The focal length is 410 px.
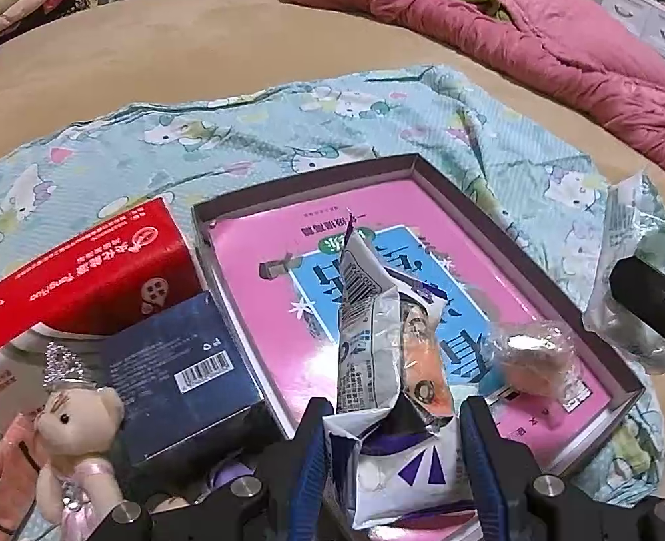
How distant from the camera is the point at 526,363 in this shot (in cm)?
22.7

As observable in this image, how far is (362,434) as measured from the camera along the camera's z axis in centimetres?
10.5

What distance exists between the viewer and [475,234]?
34.4cm

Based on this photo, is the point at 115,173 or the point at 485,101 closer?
the point at 115,173

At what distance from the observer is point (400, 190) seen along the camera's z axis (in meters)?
0.385

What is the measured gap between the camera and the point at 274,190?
34.5 centimetres

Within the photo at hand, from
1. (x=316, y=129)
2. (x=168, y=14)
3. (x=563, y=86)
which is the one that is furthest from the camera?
(x=168, y=14)

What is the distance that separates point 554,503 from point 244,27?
96.5 centimetres

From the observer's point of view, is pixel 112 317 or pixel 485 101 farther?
pixel 485 101

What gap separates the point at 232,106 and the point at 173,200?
0.204 m

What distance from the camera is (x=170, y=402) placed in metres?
0.176

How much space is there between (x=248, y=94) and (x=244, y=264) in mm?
337

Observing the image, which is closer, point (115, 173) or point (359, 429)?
point (359, 429)

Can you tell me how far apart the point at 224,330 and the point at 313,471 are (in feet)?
0.410

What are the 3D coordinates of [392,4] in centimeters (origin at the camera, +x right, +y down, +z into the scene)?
(11.3, -63.7, 82.0)

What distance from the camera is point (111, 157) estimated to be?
0.425 metres

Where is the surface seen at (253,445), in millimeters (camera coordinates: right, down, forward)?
(-45, 93, 205)

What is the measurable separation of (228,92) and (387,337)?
1.723 ft

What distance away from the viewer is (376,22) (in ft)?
2.829

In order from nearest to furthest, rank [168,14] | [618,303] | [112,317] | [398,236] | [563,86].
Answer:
[618,303], [112,317], [398,236], [563,86], [168,14]

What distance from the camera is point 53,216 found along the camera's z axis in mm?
361

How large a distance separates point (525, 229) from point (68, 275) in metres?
0.370

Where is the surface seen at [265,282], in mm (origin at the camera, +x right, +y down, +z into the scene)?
(-50, 8, 299)
